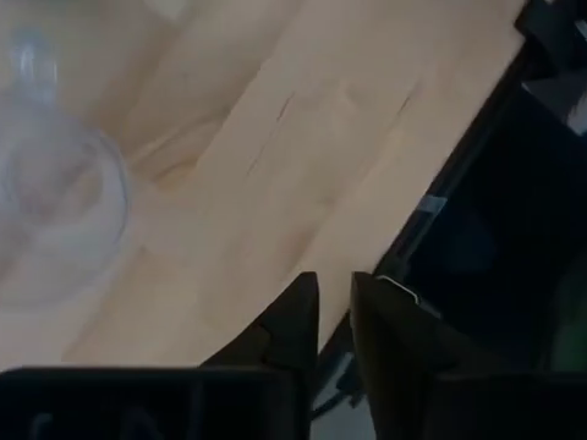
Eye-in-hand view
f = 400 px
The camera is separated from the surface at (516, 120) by 312 millimetres.
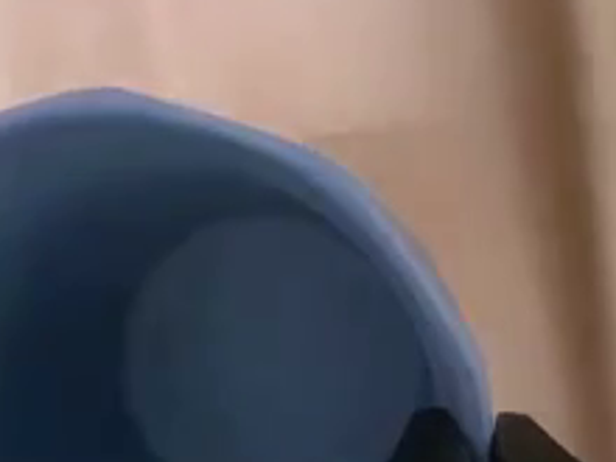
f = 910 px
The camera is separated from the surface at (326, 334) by 164 millimetres.
